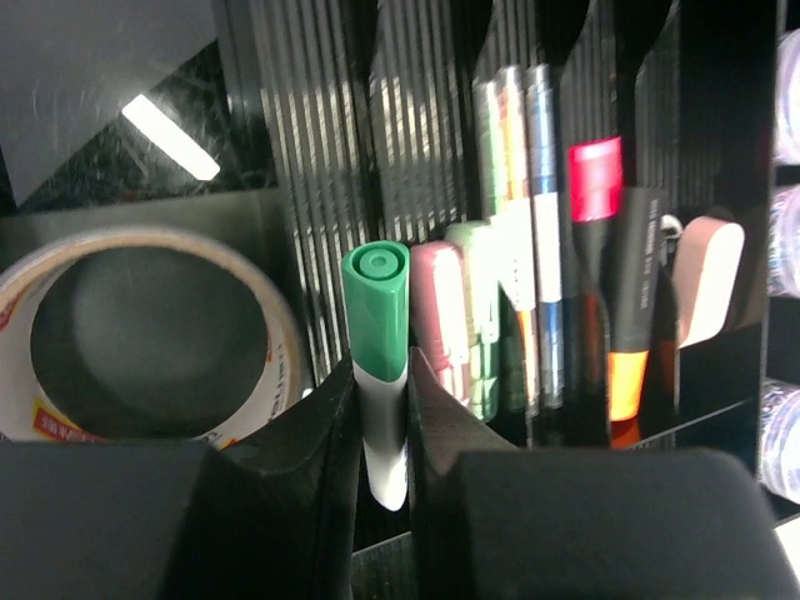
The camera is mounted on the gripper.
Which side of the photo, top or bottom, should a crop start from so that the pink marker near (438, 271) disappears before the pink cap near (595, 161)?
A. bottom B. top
A.
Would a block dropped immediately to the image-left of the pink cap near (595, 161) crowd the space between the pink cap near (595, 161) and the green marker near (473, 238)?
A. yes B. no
A.
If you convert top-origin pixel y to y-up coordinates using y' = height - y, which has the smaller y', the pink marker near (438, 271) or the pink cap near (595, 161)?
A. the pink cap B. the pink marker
B.
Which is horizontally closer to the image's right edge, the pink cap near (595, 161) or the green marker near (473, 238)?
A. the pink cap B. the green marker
A.
